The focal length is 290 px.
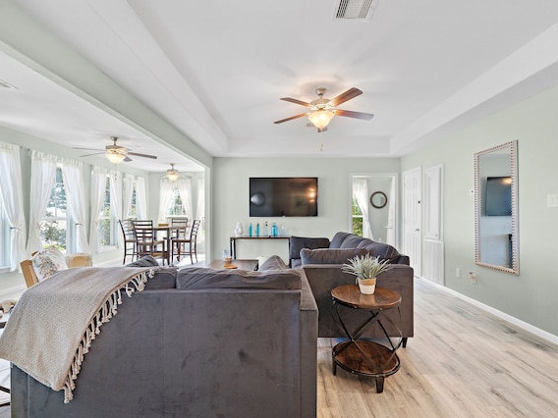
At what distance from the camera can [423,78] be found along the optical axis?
322 centimetres

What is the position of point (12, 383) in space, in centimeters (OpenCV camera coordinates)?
(-147, 96, 163)

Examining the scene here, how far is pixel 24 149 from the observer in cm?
475

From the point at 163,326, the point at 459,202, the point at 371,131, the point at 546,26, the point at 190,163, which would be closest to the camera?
the point at 163,326

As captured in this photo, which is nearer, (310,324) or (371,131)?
(310,324)

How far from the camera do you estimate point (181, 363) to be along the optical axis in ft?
5.33

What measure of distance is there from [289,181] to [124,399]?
5022 mm

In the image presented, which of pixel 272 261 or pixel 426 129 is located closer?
pixel 272 261

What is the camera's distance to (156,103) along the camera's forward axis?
3264 mm

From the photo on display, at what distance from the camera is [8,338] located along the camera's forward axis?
61.7 inches

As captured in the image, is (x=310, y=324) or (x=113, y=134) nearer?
(x=310, y=324)

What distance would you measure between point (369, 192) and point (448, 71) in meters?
4.94

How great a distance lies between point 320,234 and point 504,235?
328cm

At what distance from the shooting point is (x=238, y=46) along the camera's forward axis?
2.63 m

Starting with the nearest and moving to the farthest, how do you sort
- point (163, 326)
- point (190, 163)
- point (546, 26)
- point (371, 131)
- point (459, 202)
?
1. point (163, 326)
2. point (546, 26)
3. point (459, 202)
4. point (371, 131)
5. point (190, 163)

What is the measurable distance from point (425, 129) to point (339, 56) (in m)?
2.37

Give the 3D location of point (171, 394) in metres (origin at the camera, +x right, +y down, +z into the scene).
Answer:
(-0.59, 1.03, 1.63)

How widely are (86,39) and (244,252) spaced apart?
484cm

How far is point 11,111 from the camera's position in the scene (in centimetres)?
364

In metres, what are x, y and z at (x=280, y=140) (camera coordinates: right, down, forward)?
(0.04, -1.38, 5.91)

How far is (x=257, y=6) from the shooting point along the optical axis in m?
2.11

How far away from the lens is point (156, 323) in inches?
64.1

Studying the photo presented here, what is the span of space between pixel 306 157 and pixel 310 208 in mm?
1104
